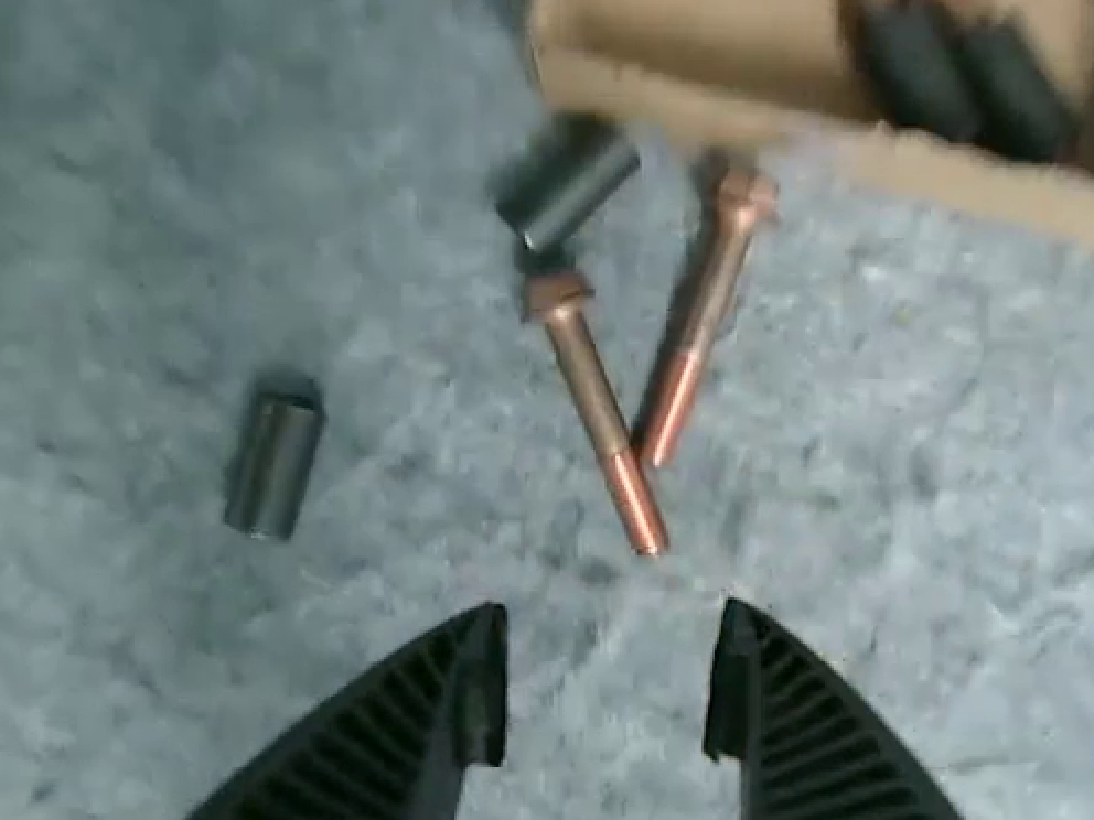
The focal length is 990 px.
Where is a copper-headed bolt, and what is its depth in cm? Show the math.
Pixel: (556, 296)
Edge pixels: (550, 274), (637, 551)
Size in the image = √((637 − 550)² + (551 − 274)²) = 290 px
Physical size ≈ 7.3 cm
Distance from the camera = focal length × physical size ÷ size in the image = 990 × 7.3 ÷ 290 = 24.9 cm
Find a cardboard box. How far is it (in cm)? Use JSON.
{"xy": [695, 29], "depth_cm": 24.7}
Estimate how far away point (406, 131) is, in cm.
25.2
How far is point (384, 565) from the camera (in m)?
0.258
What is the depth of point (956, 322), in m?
0.251
